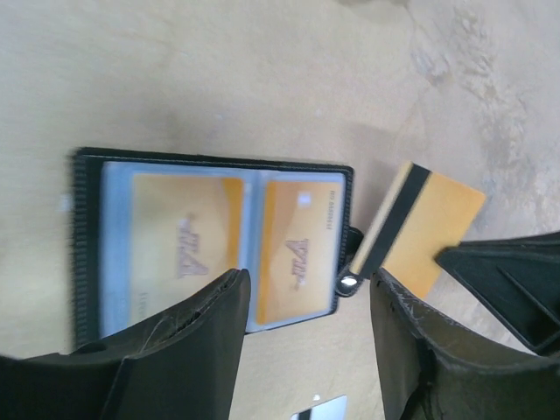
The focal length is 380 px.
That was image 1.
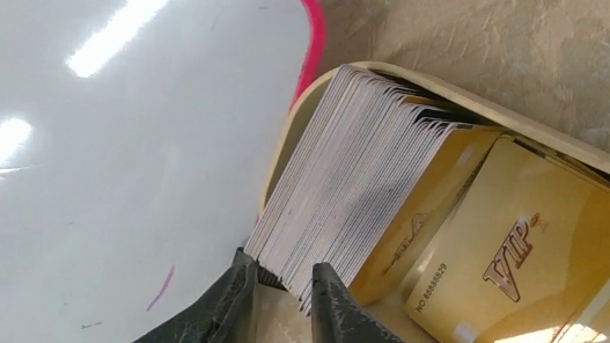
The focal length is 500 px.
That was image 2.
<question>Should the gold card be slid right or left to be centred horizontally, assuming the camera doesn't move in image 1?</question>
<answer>right</answer>
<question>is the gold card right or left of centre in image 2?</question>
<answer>right</answer>
